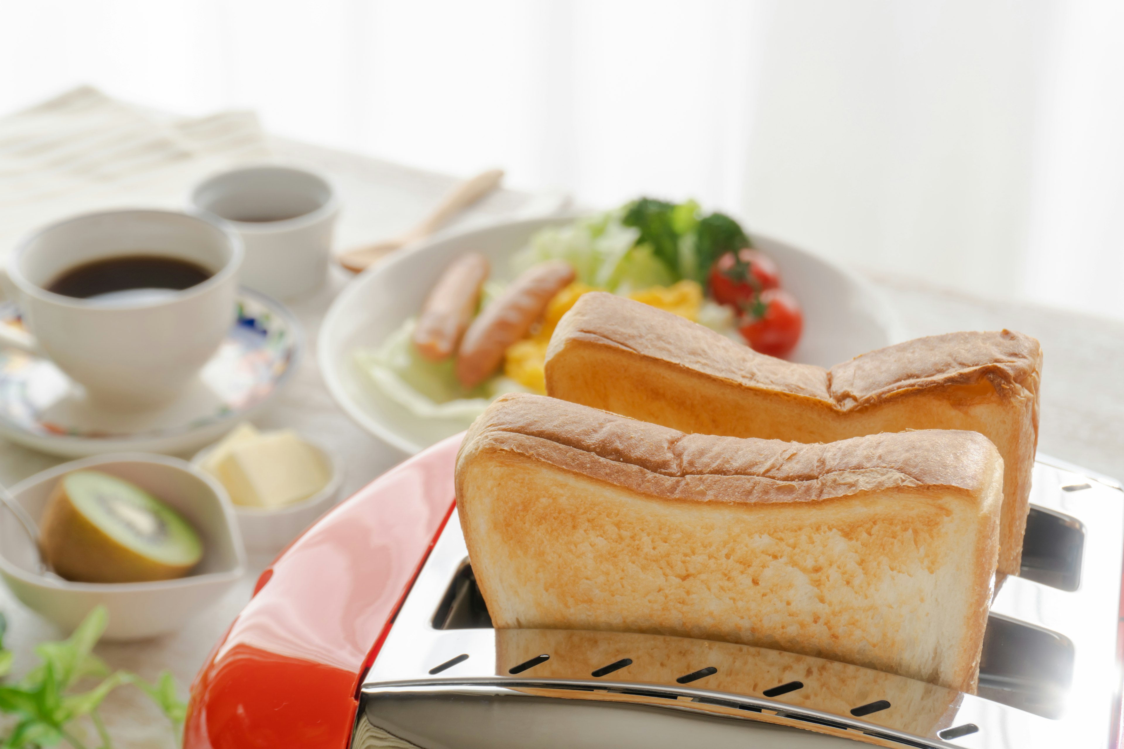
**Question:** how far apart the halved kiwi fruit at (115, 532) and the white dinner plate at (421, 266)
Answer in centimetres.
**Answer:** 24.9 cm

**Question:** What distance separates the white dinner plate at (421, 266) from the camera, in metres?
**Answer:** 0.702 m

